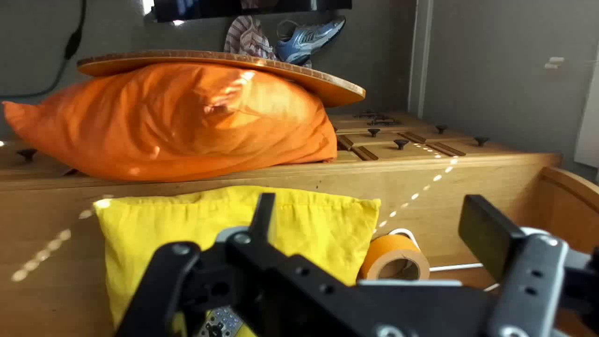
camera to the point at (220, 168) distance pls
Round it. Roughly 51 cm from the viewpoint.
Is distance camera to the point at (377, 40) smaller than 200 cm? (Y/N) Y
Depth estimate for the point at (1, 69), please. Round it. Roughly 124 cm from the viewpoint.
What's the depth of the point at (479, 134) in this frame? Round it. Approximately 92 cm.
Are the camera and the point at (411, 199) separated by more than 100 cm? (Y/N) N
